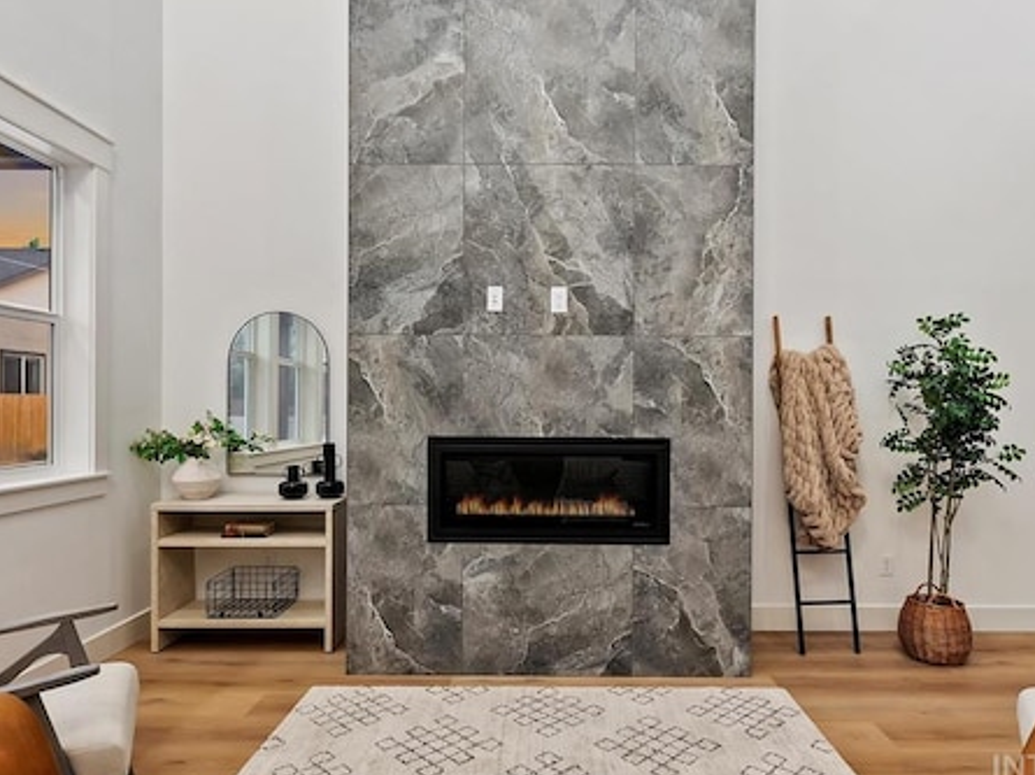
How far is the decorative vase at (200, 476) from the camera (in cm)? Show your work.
Opposite edges: (170, 478), (224, 478)
True span ≈ 26.2 cm
Apparent span = 224 - 170 = 54 px
Focal length ≈ 780 px
Distance = focal length * true span / apparent span = 780 * 26.2 / 54 = 378.4 cm
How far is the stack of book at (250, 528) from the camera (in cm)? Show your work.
Opposite edges: (222, 529), (274, 528)
True span ≈ 25.1 cm
Apparent span = sqrt((274 - 222)^2 + (529 - 528)^2) = 52 px
Distance = focal length * true span / apparent span = 780 * 25.1 / 52 = 376.5 cm
